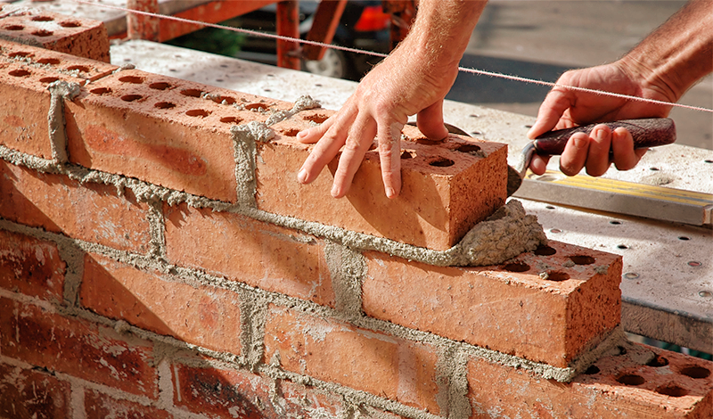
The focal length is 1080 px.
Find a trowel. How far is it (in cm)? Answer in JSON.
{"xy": [560, 139], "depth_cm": 110.7}
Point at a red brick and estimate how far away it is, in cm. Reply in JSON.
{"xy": [504, 300], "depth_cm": 85.9}
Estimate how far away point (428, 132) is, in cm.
93.9
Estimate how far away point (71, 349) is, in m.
1.079
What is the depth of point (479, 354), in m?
0.882
